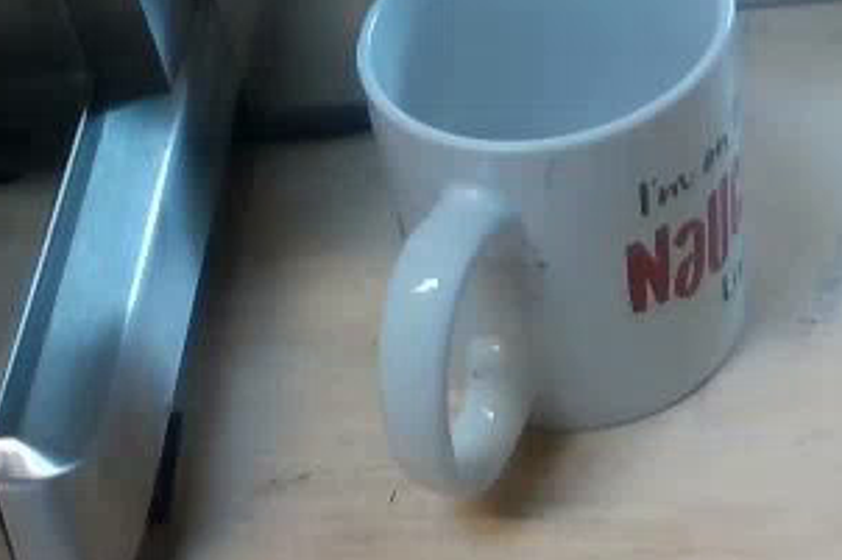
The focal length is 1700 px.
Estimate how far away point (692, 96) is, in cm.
34.8
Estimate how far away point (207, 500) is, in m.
0.424
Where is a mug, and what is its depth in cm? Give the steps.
Position in the image: (547, 59)
Edge pixels: (399, 209), (741, 185)
Span in pixels = sqrt((741 - 399)**2 + (209 - 185)**2) = 343 px
Real span ~ 7.6 cm
Distance from the camera = focal length * real span / span in pixels = 1700 * 7.6 / 343 = 37.7 cm
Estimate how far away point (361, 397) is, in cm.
43.6
